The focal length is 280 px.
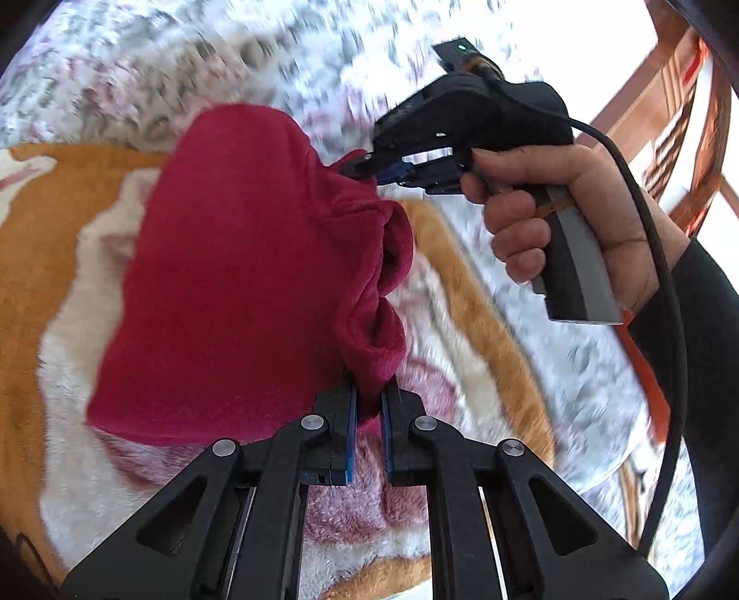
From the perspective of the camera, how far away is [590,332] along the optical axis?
30.2 cm

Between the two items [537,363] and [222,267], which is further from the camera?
[537,363]

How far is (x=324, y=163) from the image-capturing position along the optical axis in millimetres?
376

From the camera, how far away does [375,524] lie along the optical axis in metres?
0.146

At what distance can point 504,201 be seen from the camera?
0.128 meters

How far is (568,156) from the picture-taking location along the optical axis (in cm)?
10.4

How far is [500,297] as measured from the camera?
1.126 feet

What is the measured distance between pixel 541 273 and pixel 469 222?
328 mm

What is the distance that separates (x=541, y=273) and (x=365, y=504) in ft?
0.572

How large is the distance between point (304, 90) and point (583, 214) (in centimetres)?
36.6

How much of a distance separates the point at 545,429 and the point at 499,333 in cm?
12.8

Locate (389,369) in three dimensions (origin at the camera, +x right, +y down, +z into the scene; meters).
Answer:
(0.008, 0.024, 0.101)

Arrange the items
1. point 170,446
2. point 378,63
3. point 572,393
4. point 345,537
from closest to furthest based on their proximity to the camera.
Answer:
point 170,446, point 345,537, point 572,393, point 378,63

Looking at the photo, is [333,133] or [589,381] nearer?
[589,381]

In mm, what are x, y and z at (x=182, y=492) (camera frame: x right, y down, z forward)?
(-46, 47, 48)

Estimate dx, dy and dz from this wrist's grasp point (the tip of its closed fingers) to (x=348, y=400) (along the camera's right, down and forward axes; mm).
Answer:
(-6, -2, -39)

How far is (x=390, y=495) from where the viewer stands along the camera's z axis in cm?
16.3

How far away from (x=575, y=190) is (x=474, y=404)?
0.217 m

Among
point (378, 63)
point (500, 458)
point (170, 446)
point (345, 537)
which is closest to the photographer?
point (500, 458)

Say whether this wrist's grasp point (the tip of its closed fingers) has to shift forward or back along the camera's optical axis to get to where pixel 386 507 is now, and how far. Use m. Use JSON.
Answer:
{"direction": "forward", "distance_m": 0.026}

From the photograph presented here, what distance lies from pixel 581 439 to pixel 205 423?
13.81 inches

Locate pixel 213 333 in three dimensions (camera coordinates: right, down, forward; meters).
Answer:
(-0.079, 0.016, 0.132)

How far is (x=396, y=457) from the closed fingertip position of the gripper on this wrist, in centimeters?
6.1

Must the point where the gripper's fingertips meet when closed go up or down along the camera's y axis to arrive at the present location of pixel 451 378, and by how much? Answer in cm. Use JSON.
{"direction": "down", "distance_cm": 4.0}

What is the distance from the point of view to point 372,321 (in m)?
0.117

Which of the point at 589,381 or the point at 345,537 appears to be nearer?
the point at 345,537

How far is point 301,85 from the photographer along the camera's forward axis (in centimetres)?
29.7
